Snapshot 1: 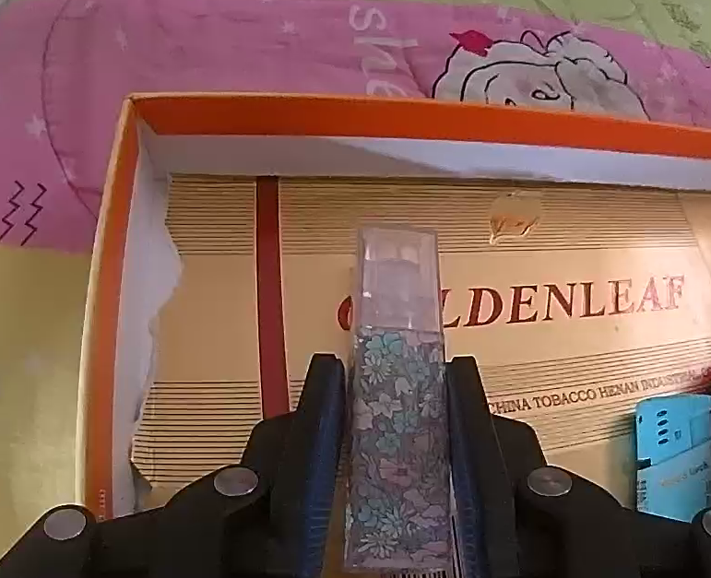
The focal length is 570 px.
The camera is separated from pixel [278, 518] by 7.9cm.
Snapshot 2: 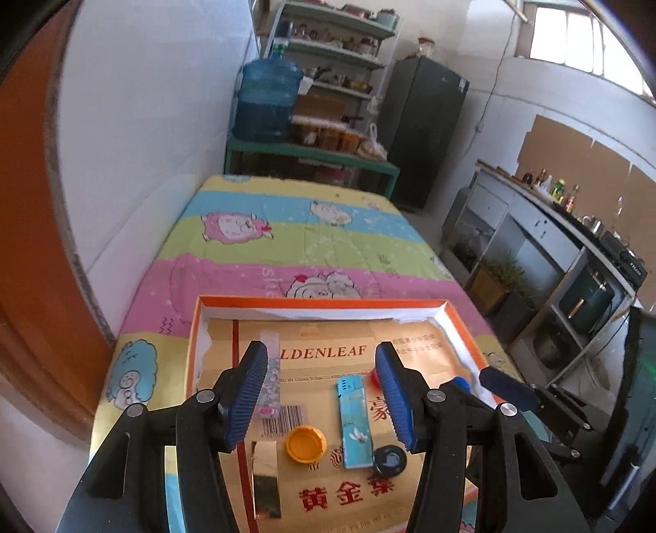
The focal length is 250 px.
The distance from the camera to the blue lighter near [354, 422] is 18.1cm.
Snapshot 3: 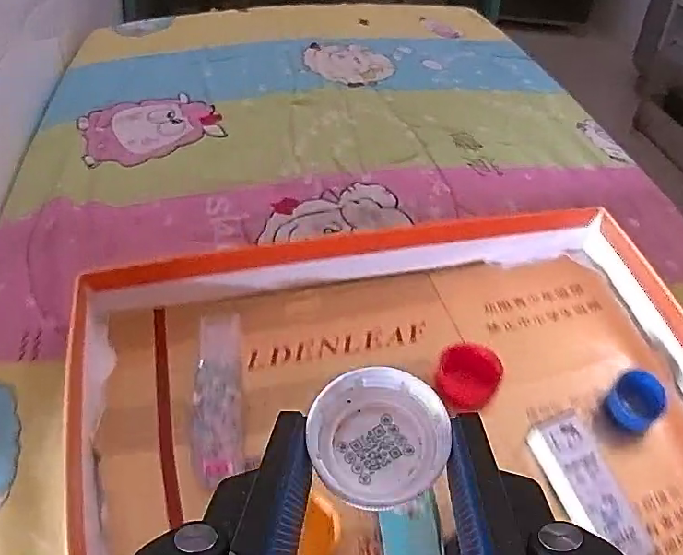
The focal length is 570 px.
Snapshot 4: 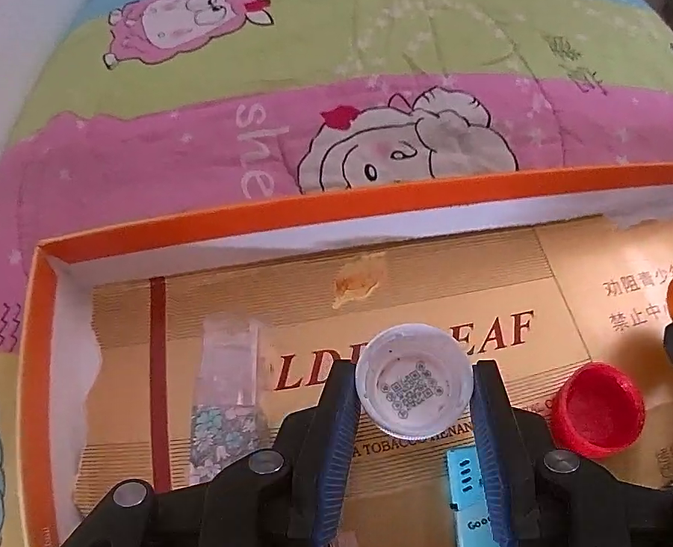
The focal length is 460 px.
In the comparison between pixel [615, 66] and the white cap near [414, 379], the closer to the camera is the white cap near [414, 379].
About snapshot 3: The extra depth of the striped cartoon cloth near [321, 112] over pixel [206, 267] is 16.9cm.
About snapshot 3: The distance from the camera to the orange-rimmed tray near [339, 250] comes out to 29.6cm.
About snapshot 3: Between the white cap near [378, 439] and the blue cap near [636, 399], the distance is 19.5cm.
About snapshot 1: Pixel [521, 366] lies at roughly 14.6cm from the camera.
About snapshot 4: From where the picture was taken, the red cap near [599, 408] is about 13.0cm away.
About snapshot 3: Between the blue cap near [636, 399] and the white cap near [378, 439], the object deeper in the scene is the blue cap.
